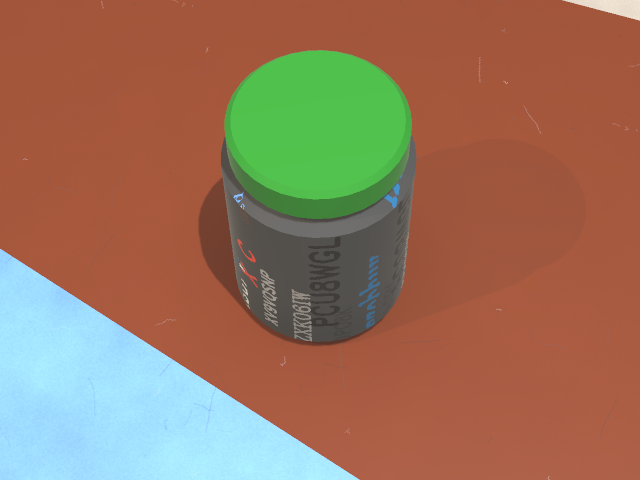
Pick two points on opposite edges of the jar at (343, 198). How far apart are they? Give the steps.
Actual span ≈ 6.2 cm
Edges: (224, 186), (411, 205)
Span in pixels = √((411 − 224)² + (205 − 186)²) = 188 px
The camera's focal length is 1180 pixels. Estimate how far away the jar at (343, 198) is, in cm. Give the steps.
Depth = focal length × actual span ÷ span in pixels = 1180 × 6.2 ÷ 188 = 38.9 cm
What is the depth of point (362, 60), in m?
0.387
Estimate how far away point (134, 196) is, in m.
0.478
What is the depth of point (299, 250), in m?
0.382
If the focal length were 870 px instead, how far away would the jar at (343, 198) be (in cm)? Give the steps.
Depth = focal length × actual span ÷ span in pixels = 870 × 6.2 ÷ 188 = 28.7 cm
